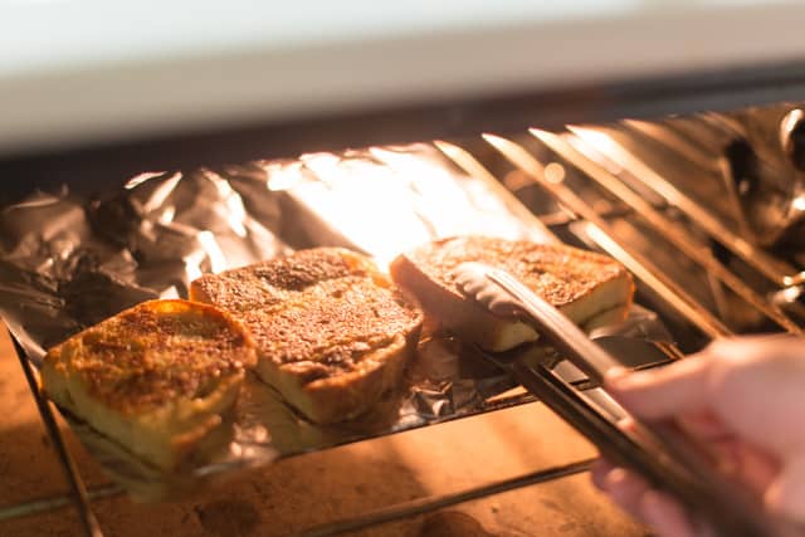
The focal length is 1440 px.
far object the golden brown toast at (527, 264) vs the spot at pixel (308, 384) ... The golden brown toast at (527, 264).
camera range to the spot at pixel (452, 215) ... 0.729 metres.
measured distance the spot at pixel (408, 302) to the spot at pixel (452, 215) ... 0.106 metres.
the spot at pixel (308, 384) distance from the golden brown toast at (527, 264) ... 0.140 metres.
